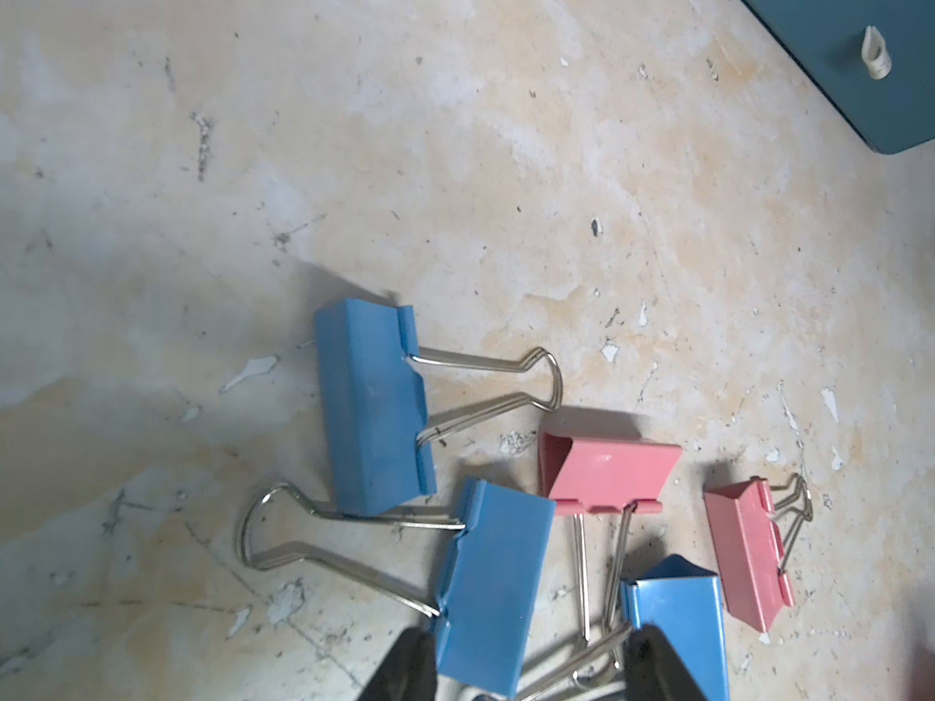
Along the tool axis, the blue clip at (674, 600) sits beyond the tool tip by 63 mm.
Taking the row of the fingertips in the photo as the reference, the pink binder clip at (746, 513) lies above it.
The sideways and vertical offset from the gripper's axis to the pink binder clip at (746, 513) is 84 mm to the right and 60 mm down.
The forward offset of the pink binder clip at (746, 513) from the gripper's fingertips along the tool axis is 98 mm.
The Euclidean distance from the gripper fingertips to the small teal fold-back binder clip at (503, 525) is 60 mm.
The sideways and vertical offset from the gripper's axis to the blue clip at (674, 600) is 46 mm to the right and 64 mm down.
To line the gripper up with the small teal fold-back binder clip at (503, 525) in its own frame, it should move 11 mm to the left and 23 mm down.
